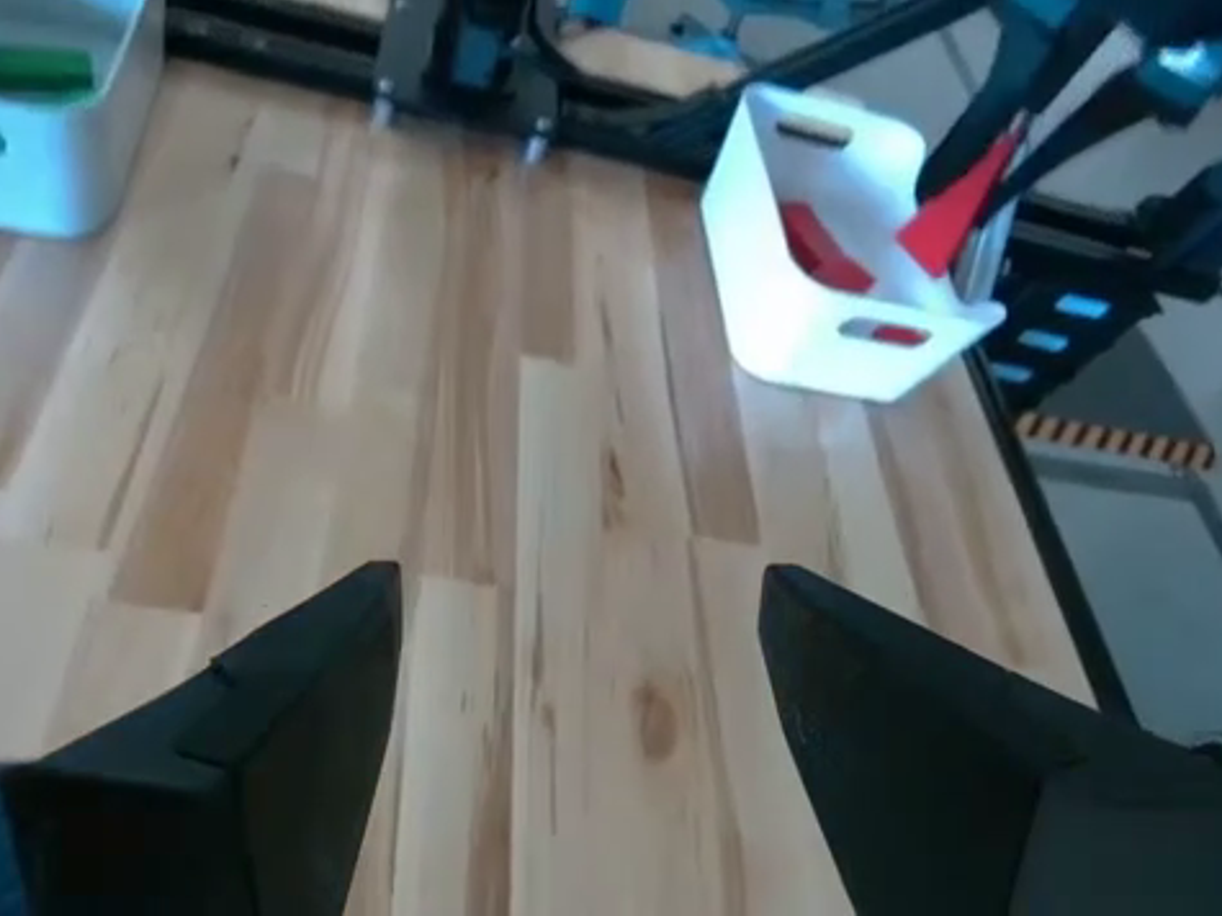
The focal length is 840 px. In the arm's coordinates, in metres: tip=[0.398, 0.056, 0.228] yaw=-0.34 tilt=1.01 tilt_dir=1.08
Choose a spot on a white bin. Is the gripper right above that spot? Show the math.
White bin: pixel (803, 325)
Where the gripper would land: (392, 908)
Gap right in the picture ≈ 0.196 m
Gap up in the picture ≈ 0.291 m
Picture right, in the arm's axes = (cos(yaw), sin(yaw)) = (cos(-0.34), sin(-0.34)) = (0.943, -0.333)
Picture up, in the arm's axes = (-sin(yaw), cos(yaw)) = (0.333, 0.943)
Move = gap right × picture right + gap up × picture up = 0.196 × (0.943, -0.333) + 0.291 × (0.333, 0.943) = (0.282, 0.209) m
Goal = tip + move = (0.398, 0.056) + (0.282, 0.209) = (0.680, 0.265) m
Distance to move = √(0.282² + 0.209²) = 0.351 m
Lined up (within 0.02 m)? 0.351 ≥ 0.02, so no
